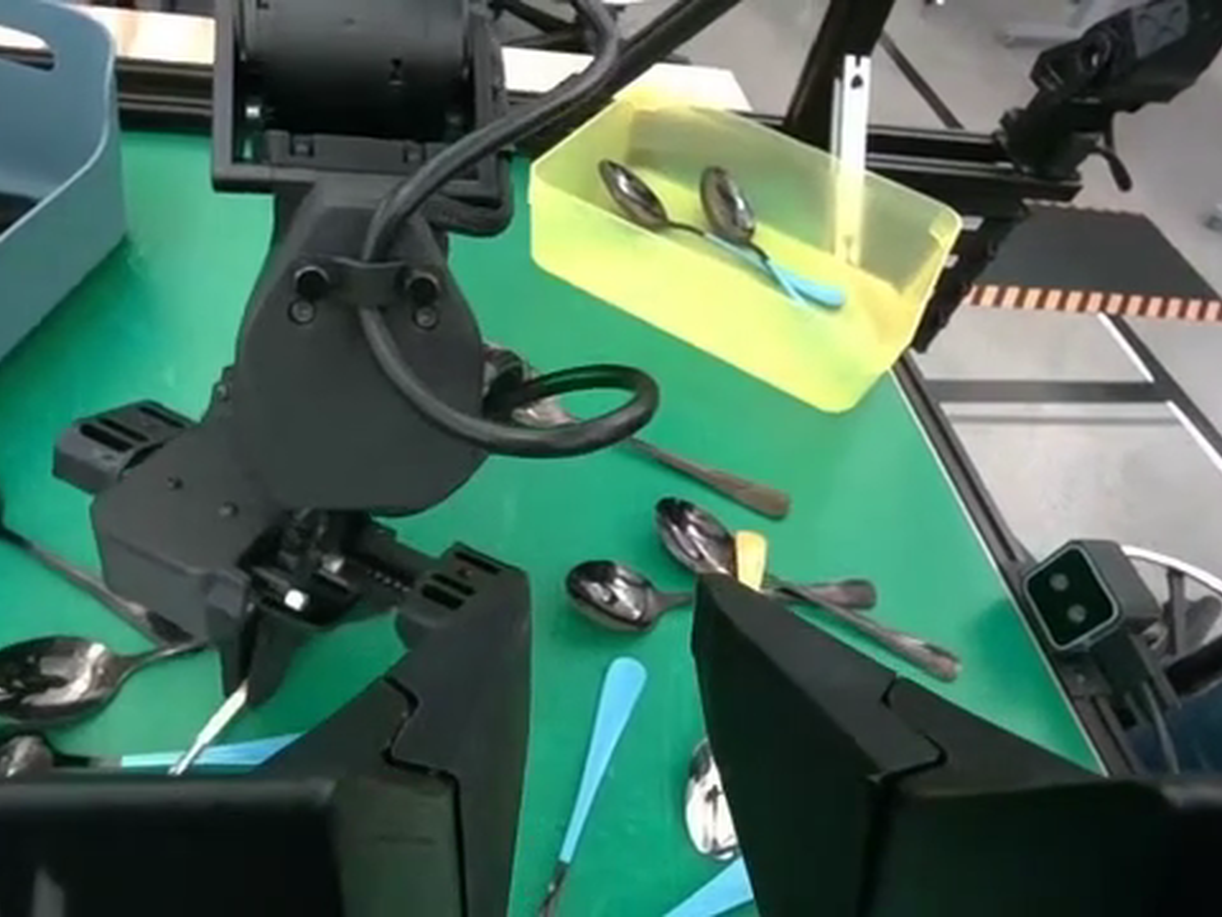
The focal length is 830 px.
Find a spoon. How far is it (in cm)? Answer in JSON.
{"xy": [52, 678], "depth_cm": 32.2}
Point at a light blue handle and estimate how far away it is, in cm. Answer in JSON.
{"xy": [622, 683], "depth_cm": 37.1}
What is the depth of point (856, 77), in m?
0.608
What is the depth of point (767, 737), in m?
0.080
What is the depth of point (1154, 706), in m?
0.394
